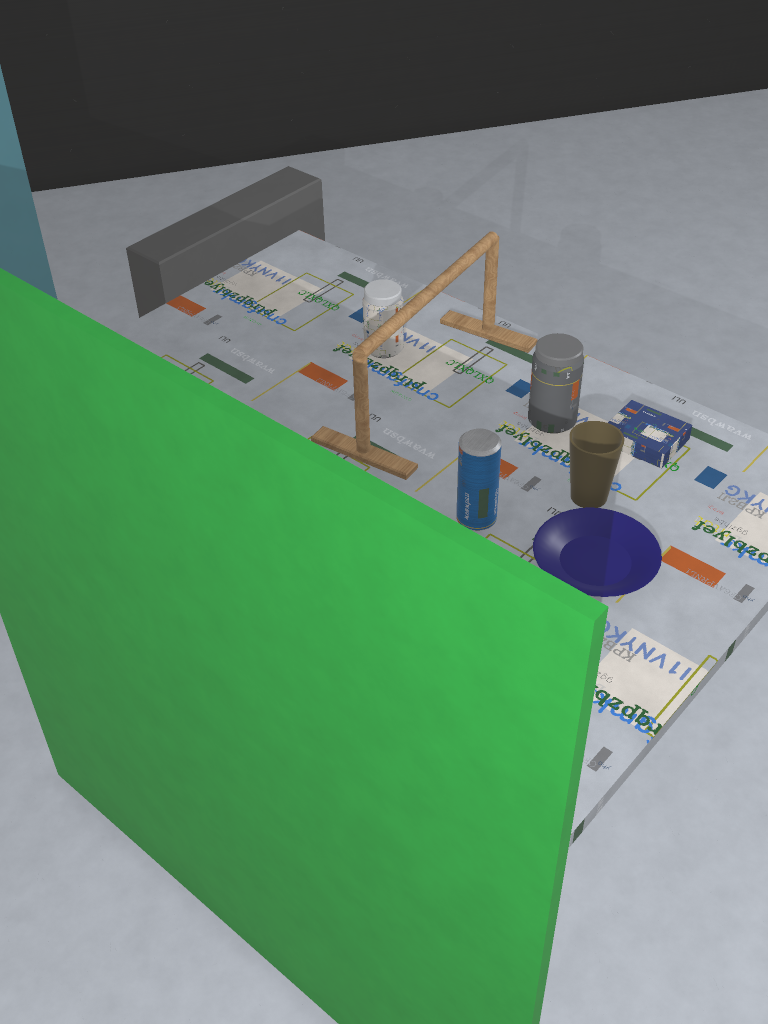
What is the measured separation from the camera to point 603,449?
151.7cm

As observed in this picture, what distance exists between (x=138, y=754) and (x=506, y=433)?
31.13 inches

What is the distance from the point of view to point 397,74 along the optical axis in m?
4.19

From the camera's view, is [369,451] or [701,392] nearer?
[369,451]

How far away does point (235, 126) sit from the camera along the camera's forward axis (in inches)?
163.61

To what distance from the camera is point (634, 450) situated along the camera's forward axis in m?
1.59

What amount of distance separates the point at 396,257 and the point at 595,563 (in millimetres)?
2459

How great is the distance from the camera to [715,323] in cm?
340.9

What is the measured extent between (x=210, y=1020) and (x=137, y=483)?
1.06 metres

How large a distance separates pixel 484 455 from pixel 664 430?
0.33 meters

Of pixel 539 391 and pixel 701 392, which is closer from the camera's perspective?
pixel 539 391

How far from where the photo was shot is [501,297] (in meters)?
3.54

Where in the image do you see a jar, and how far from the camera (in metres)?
(555, 383), 1.577 metres

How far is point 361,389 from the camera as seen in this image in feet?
5.00

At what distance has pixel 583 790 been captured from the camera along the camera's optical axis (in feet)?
3.95

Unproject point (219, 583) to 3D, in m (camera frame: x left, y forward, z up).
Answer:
(0.188, 1.313, -0.082)

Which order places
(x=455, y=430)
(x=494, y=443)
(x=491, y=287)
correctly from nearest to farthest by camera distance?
(x=494, y=443), (x=455, y=430), (x=491, y=287)

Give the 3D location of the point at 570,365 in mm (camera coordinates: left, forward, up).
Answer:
(-254, 1563, 199)
